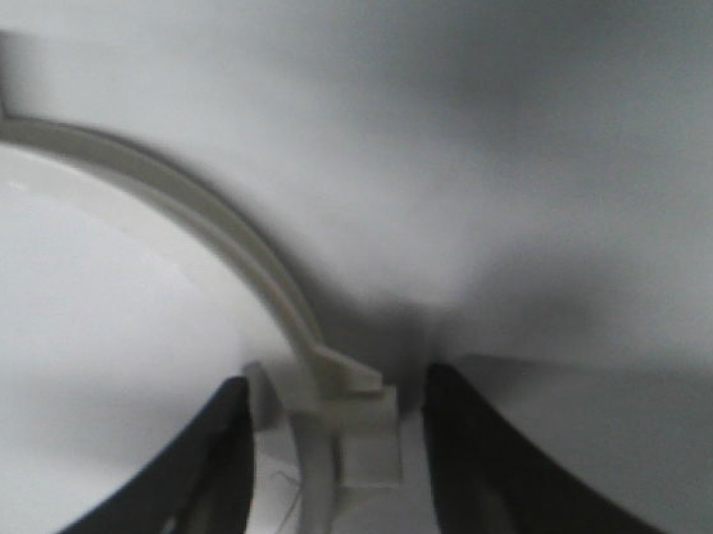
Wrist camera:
What is the Euclidean distance between the surface at (x=195, y=194) and the surface at (x=310, y=23)?
3.4 cm
What is the Euclidean distance between the surface at (x=711, y=65) and the surface at (x=318, y=511)?
10.1 cm
What is the Euclidean distance between the surface at (x=260, y=69) and the surface at (x=287, y=511)?
8.6 cm
The surface at (x=287, y=511) and the surface at (x=711, y=65): which is further from the camera?
The surface at (x=287, y=511)
Where along the depth axis is the surface at (x=195, y=194), counting from the camera?
10.7 cm
